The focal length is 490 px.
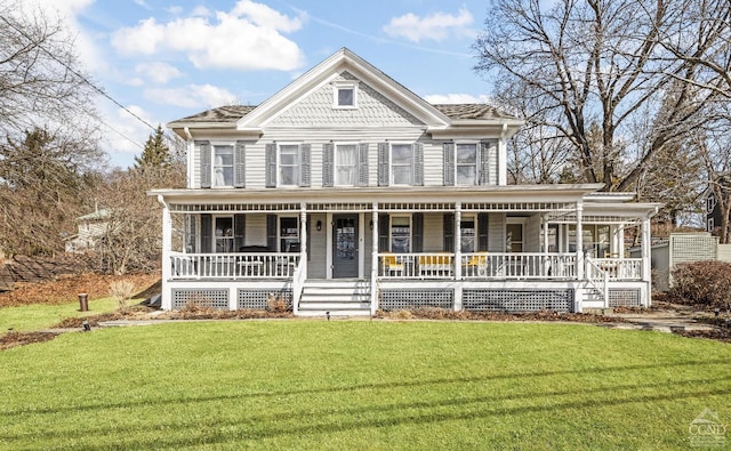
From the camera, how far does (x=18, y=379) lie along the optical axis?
23.5 ft

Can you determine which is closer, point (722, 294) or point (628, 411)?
point (628, 411)

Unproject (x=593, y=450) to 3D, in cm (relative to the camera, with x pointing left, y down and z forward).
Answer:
(-221, 218, 470)

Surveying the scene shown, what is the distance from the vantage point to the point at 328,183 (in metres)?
16.4

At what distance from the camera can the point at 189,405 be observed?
588 centimetres

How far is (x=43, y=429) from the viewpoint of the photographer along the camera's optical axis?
203 inches

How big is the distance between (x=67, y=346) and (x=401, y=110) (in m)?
11.8

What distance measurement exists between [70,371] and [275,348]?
3.27 m

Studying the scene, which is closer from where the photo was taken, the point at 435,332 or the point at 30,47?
the point at 435,332

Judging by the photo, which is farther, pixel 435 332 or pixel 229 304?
pixel 229 304

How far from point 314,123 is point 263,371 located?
10.8 meters

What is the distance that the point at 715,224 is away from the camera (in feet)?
131

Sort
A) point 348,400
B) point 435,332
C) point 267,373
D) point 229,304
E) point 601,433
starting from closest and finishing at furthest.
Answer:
point 601,433
point 348,400
point 267,373
point 435,332
point 229,304

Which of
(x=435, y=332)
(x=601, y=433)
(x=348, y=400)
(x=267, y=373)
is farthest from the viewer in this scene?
(x=435, y=332)

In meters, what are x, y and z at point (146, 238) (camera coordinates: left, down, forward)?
(11.72, 0.67, 26.00)

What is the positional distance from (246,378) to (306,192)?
773 centimetres

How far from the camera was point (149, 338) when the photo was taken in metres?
10.2

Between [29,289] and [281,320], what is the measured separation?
14.7 meters

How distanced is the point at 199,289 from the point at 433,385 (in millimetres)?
9626

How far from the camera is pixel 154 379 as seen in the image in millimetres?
7027

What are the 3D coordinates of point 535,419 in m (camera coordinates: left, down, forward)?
(-1.90, 2.17, 5.42)

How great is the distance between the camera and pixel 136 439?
493 cm

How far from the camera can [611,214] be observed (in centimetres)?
1606
